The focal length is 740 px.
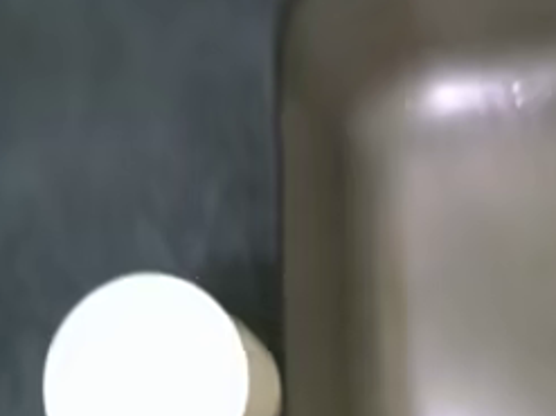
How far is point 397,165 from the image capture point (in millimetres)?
366

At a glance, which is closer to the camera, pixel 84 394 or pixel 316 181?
pixel 84 394

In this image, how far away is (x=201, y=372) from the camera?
249 mm

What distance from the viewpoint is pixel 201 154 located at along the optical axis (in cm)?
37.2

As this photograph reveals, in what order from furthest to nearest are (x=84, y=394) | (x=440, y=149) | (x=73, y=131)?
(x=73, y=131), (x=440, y=149), (x=84, y=394)

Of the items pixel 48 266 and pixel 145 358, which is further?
pixel 48 266

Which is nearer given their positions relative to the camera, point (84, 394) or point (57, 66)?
point (84, 394)

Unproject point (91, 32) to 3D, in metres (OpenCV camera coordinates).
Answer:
(-0.098, -0.093, 0.409)

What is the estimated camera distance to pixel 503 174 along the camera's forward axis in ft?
1.16

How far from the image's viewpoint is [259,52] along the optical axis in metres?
0.38

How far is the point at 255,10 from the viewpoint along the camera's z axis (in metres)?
0.39

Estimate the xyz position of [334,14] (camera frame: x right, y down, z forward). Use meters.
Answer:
(0.030, -0.101, 0.395)

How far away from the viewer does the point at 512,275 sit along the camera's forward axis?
0.34m

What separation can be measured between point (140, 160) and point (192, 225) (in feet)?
0.15

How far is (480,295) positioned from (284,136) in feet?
0.41

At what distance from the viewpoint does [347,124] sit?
37.6 centimetres

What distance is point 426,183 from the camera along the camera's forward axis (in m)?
0.36

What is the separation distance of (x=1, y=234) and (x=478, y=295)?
241 millimetres

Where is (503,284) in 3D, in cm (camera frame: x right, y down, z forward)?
(10.6, 3.6, 33.9)

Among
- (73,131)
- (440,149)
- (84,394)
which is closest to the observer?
(84,394)

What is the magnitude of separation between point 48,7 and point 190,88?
100 millimetres

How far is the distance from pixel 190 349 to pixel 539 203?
188 mm

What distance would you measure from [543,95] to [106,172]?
0.22m
